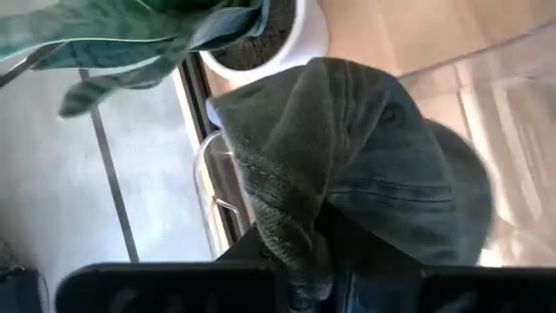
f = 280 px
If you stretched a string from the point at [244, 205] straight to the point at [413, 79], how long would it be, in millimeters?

Just about 202 mm.

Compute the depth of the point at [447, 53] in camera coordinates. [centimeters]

About 22.7 cm from the camera.

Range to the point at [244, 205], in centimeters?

Looks like 30.1 cm.

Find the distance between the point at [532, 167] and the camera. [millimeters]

It's about 212 mm away.

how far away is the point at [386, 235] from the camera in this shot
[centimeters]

Somewhere near 11.1 cm.

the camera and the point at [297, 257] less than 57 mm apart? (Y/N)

N

